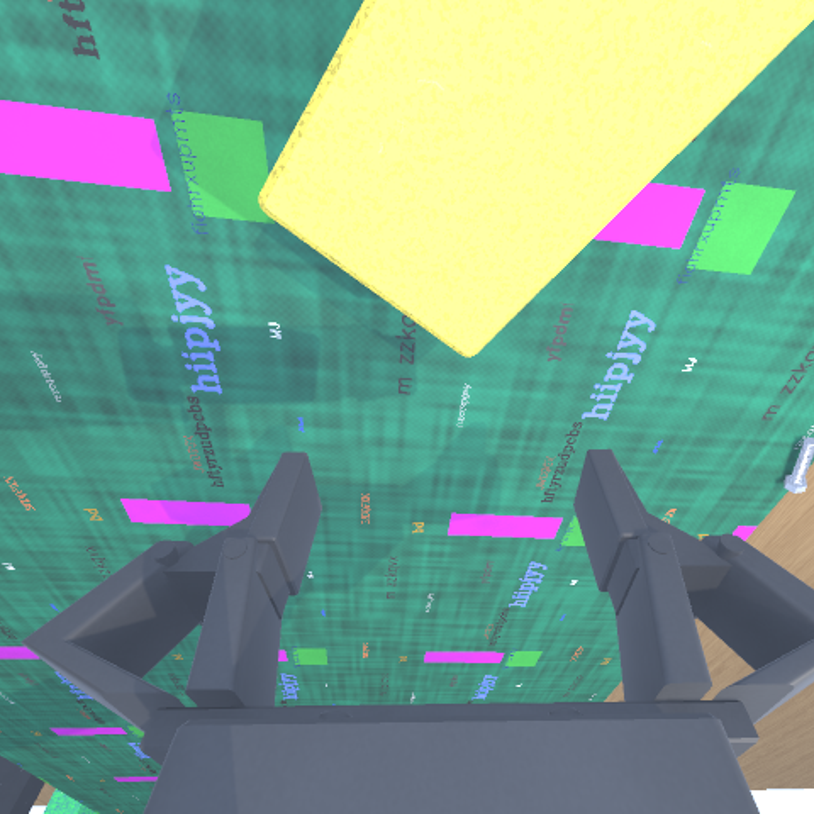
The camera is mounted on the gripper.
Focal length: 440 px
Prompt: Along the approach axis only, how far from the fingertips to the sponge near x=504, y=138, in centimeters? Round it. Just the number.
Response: 2

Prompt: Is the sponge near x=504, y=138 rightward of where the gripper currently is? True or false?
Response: true

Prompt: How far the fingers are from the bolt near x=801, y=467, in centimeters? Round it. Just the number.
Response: 18

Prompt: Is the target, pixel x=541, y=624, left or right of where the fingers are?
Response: right

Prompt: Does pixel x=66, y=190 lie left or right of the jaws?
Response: left

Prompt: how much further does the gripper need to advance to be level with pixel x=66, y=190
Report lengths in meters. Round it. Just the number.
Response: 0.05

